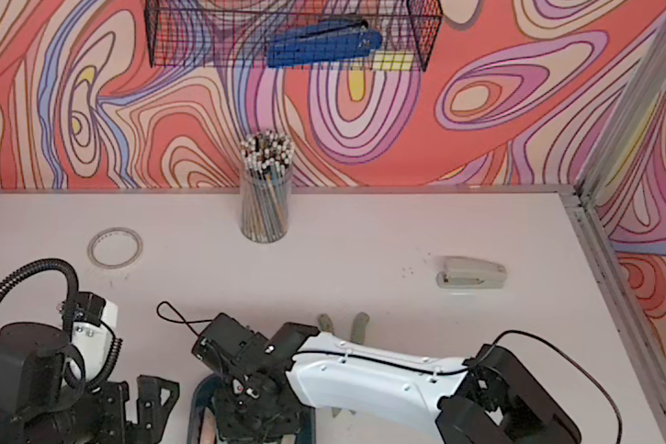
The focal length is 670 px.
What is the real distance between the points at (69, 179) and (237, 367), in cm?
65.3
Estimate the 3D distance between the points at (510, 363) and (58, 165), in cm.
90.3
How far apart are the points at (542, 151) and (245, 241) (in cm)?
56.7
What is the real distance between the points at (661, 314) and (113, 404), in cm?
90.7
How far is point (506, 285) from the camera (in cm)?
109.4
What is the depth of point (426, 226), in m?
1.187
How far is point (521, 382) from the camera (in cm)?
55.4
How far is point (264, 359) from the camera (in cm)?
70.5
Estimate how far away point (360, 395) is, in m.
0.612
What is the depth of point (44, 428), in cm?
57.5
